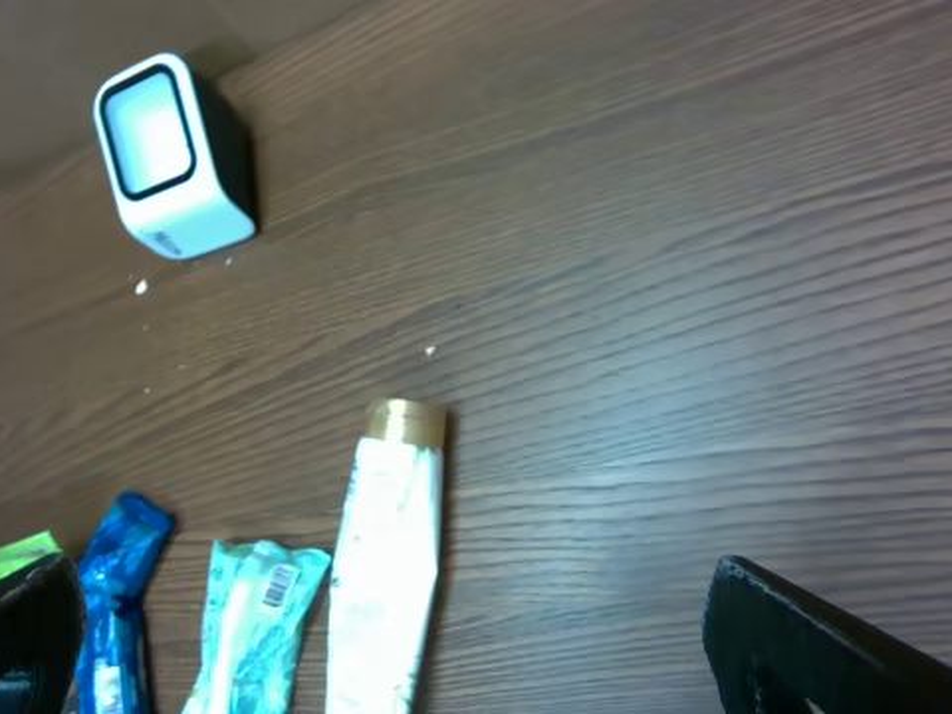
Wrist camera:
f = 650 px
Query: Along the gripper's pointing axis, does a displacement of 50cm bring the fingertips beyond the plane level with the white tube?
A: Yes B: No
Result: A
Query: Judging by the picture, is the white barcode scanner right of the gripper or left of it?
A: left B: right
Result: A
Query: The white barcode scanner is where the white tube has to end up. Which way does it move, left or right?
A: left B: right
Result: A
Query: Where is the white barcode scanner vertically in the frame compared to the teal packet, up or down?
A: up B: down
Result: A
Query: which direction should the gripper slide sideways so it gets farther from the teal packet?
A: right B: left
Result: A
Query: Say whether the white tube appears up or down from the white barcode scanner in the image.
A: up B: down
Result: B
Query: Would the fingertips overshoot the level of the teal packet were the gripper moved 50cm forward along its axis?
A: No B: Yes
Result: B
